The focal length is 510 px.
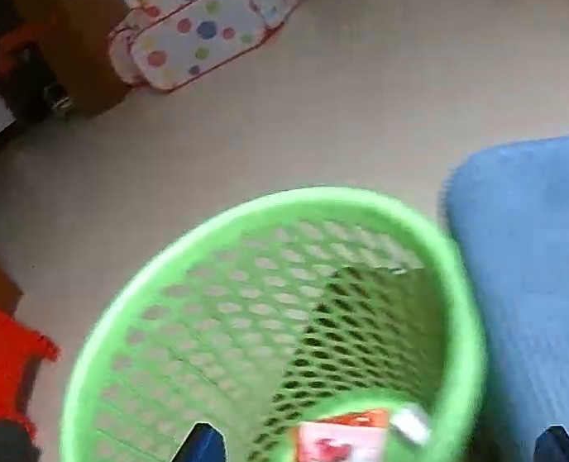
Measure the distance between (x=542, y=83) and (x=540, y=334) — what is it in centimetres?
158.1

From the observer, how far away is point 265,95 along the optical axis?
2.179 meters

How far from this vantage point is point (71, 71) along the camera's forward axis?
2961 millimetres

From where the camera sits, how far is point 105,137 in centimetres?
270.7

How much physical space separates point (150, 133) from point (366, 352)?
221.7 cm

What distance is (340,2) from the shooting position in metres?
2.842

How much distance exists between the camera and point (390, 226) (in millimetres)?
308

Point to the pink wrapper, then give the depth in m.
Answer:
[338,453], 0.421 m

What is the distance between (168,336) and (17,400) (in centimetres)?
125.9

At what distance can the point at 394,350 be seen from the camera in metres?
0.416

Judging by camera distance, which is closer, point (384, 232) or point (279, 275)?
point (384, 232)

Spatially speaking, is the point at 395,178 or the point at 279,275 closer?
the point at 279,275

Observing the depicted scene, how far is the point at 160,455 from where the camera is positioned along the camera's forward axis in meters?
0.353

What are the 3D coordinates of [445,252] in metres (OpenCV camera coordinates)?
(0.083, 0.010, 0.254)

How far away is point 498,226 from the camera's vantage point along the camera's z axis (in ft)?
0.740

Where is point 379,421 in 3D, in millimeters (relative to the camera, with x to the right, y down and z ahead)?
(84, 175, 440)

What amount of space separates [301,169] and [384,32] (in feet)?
3.377

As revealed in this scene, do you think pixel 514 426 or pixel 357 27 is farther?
pixel 357 27
